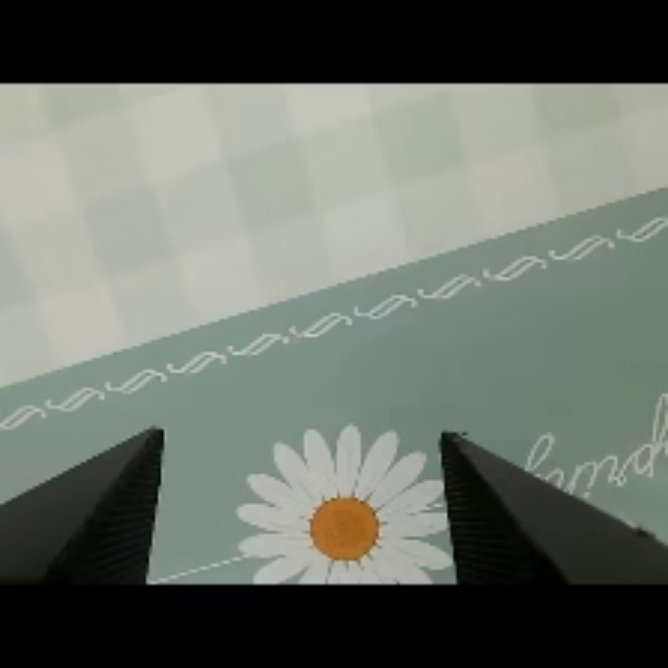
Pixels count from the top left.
Input: Camera-to-point at [466, 392] range (inches)? Leave out the unit.
Output: 15.2
Input: how far is the point at [171, 234] from the point at [31, 168] in real life
Report lengths in inches. Leave out the unit.
Output: 3.1
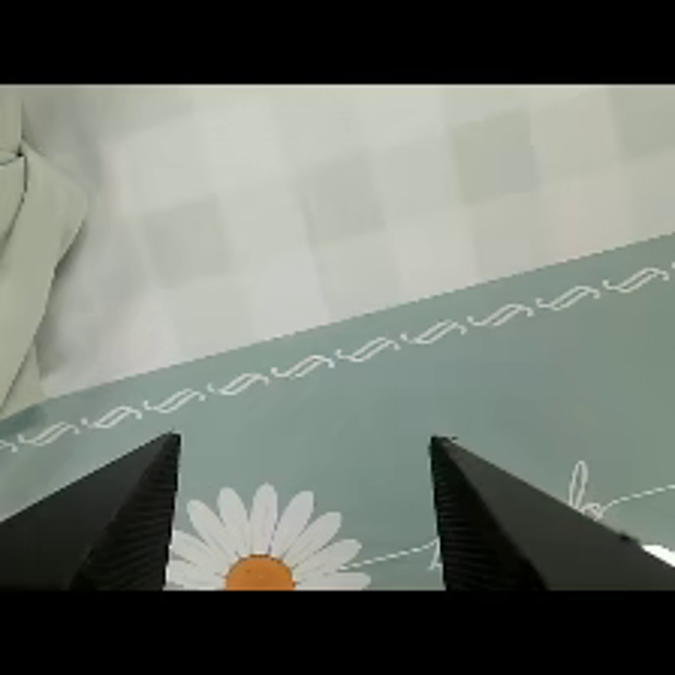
Input: Camera-to-point at [583, 179] range (inches)? Leave out the unit.
Output: 14.2
Input: how far is the point at [583, 179] from the point at [507, 245] in real life
Report lengths in inches. Leave out the unit.
Output: 1.9
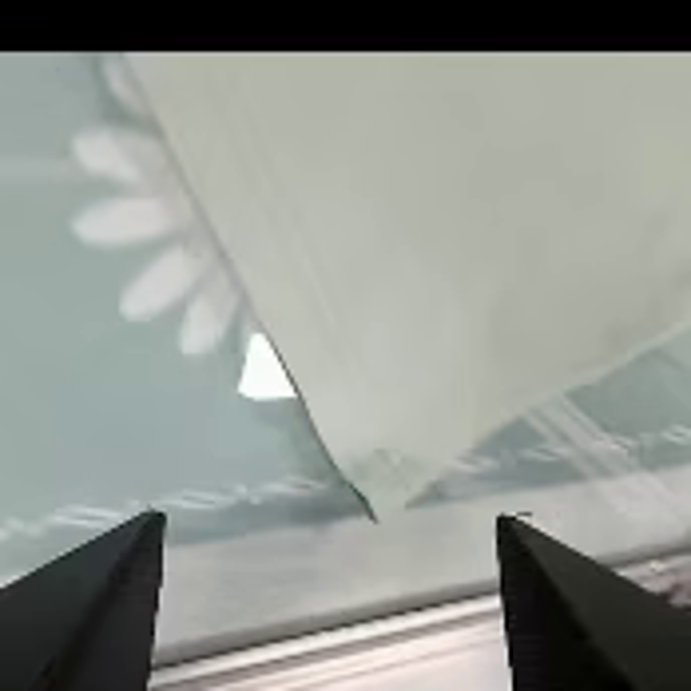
Input: Camera-to-point at [164, 85] range (inches)? Leave out the unit.
Output: 9.4
Input: how far is the point at [538, 244] from the point at [160, 144] in real life
Report lengths in inches. Leave out the unit.
Output: 5.1
